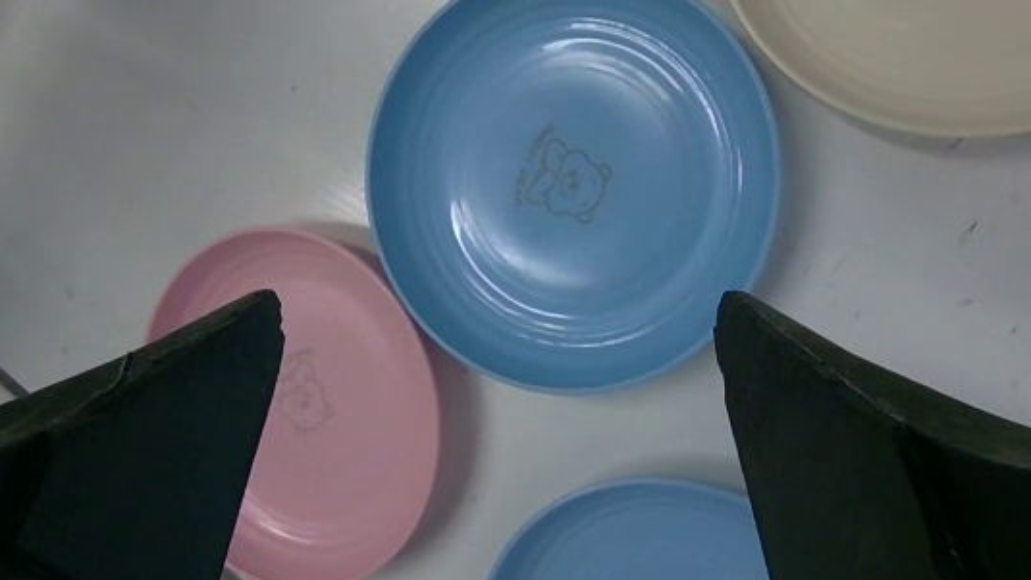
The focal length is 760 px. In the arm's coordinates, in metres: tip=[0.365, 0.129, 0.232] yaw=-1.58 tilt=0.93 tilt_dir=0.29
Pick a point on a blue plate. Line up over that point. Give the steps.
Blue plate: pixel (573, 172)
Going straight down, the gripper lands at: (685, 249)
Gap right in the image ≈ -0.053 m
Gap up in the image ≈ 0.036 m
Image right, in the arm's axes = (cos(yaw), sin(yaw)) = (cos(-1.58), sin(-1.58)) = (-0.009, -1.000)
Image up, in the arm's axes = (-sin(yaw), cos(yaw)) = (1.000, -0.009)
Move = gap right × image right + gap up × image up = -0.053 × (-0.009, -1.000) + 0.036 × (1.000, -0.009) = (0.036, 0.053) m
New position = tip + move = (0.365, 0.129) + (0.036, 0.053) = (0.401, 0.182) m
Length of the move = √(0.036² + 0.053²) = 0.064 m
Lined up to begin with (within 0.02 m)? 0.064 ≥ 0.02, so no
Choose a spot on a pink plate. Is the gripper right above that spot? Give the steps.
Pink plate: pixel (342, 480)
Going straight down, the gripper lands at: (685, 249)
Gap right in the image ≈ -0.190 m
Gap up in the image ≈ -0.133 m
Image right, in the arm's axes = (cos(yaw), sin(yaw)) = (cos(-1.58), sin(-1.58)) = (-0.009, -1.000)
Image up, in the arm's axes = (-sin(yaw), cos(yaw)) = (1.000, -0.009)
Move = gap right × image right + gap up × image up = -0.190 × (-0.009, -1.000) + (-0.133) × (1.000, -0.009) = (-0.131, 0.191) m
New position = tip + move = (0.365, 0.129) + (-0.131, 0.191) = (0.234, 0.320) m
Length of the move = √((-0.131)² + 0.191²) = 0.232 m
Lined up (within 0.02 m)? 0.232 ≥ 0.02, so no
